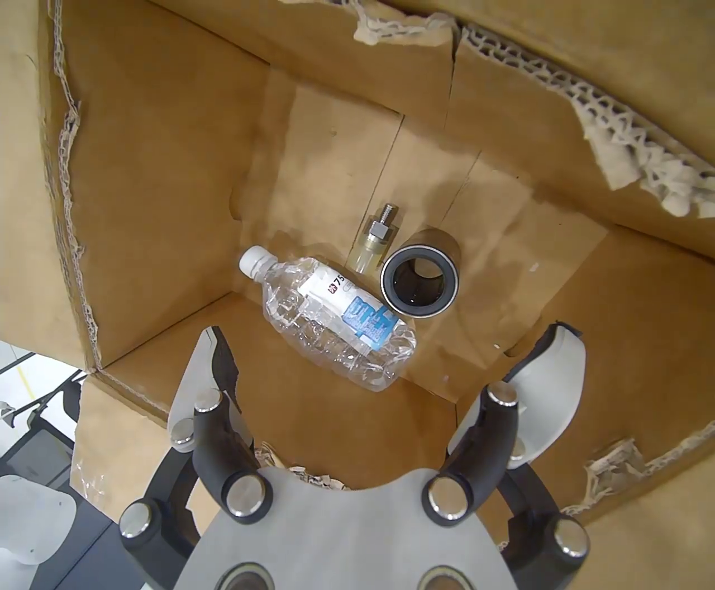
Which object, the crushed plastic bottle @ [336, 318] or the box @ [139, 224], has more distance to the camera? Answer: the crushed plastic bottle
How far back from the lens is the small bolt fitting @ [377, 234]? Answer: 226mm
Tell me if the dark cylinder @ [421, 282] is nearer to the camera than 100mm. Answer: no
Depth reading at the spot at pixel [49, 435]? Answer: 1134mm
